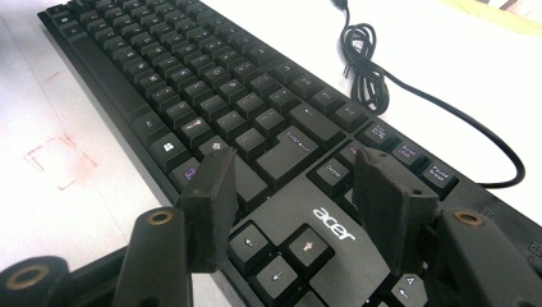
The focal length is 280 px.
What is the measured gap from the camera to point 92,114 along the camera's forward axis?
199mm

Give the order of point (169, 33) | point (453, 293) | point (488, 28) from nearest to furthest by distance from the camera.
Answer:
1. point (453, 293)
2. point (169, 33)
3. point (488, 28)

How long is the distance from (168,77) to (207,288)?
0.14 metres

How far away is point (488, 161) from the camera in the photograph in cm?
18.3

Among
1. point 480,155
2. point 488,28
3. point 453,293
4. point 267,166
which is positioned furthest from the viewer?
point 488,28

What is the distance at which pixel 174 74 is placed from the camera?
194 millimetres

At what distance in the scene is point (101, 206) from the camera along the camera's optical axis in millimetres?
156

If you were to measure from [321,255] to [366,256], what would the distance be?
0.02 m

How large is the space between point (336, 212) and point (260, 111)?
0.256 ft

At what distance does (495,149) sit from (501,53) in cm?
13.8

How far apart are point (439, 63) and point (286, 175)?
201mm

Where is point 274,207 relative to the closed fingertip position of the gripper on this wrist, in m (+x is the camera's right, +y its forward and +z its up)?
(-0.007, 0.026, -0.021)

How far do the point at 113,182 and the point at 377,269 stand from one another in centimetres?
15.2

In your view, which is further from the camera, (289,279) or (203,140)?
(203,140)

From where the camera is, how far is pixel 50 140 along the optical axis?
185 mm

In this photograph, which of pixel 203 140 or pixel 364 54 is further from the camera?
pixel 364 54

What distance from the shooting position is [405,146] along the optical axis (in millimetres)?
157

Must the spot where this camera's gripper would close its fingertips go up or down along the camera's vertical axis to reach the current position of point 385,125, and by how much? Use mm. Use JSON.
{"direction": "up", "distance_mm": 23}

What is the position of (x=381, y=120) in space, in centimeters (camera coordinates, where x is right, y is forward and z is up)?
(6.8, 17.1, 2.0)

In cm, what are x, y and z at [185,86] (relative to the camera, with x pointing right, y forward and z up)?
(-5.8, 19.1, 4.6)

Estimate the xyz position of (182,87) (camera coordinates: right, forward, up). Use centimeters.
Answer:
(-6.0, 19.0, 4.5)

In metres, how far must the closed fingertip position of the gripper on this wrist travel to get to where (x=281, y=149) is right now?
0.04

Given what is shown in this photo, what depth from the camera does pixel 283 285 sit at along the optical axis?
11.5cm

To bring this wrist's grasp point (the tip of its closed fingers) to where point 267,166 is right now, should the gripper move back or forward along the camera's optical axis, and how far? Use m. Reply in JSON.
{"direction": "forward", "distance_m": 0.036}

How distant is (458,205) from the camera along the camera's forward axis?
139 mm

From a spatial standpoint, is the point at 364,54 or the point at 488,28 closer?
the point at 364,54

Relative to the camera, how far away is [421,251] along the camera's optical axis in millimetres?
71
